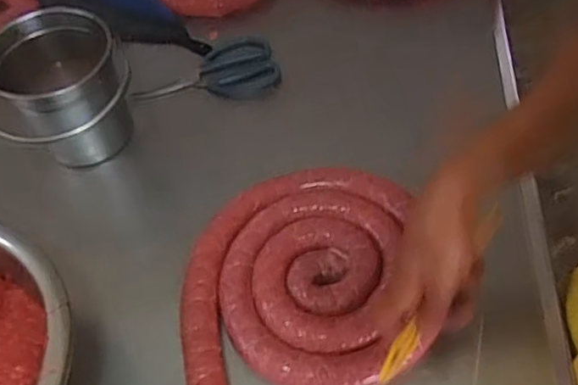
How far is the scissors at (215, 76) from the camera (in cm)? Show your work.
Edge pixels: (132, 99), (274, 56)
Real size parallel to the image plane: about 19.7 cm
Size in pixels = sqrt((274 - 132)^2 + (99 - 56)^2) = 148 px
Focal length: about 620 px
Depth = focal length * real size / size in pixels = 620 * 19.7 / 148 = 82.5 cm
